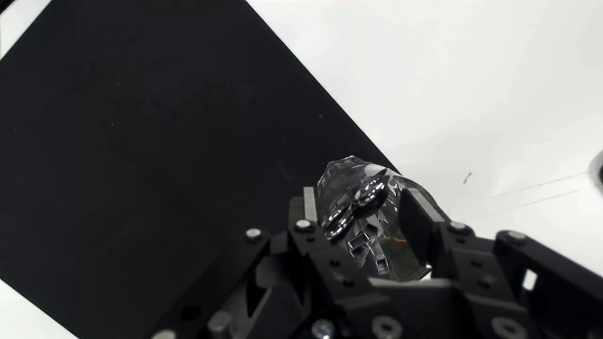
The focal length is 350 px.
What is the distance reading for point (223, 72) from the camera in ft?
1.045

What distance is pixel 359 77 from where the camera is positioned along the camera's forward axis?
0.327 metres

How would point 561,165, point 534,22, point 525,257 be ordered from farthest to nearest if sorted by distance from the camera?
point 561,165 > point 534,22 > point 525,257

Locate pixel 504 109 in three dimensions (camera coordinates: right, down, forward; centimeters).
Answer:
(20.1, -6.0, 34.0)

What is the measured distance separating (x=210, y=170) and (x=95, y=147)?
0.111 m

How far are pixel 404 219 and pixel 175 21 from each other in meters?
0.267

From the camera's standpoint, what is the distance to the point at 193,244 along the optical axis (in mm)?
355

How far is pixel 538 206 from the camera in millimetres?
366

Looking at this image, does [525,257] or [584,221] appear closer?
[525,257]

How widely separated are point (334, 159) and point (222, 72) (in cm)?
13.6

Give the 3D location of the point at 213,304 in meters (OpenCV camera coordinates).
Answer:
(-0.022, 0.034, 0.086)

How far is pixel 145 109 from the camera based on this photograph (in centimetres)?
32.3

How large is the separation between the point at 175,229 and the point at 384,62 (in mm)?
265

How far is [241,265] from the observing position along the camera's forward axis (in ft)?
0.331

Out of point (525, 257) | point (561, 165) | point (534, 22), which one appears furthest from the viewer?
point (561, 165)

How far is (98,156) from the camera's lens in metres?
0.330

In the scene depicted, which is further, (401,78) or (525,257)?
(401,78)

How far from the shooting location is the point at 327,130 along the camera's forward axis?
0.335m

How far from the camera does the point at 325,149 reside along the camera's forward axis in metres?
0.339

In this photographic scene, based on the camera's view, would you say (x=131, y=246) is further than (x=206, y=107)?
Yes

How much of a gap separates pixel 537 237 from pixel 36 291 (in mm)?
541

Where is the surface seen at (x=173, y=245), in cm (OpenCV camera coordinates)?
(-13.4, 7.7, 35.4)

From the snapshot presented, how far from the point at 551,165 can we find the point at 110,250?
465mm
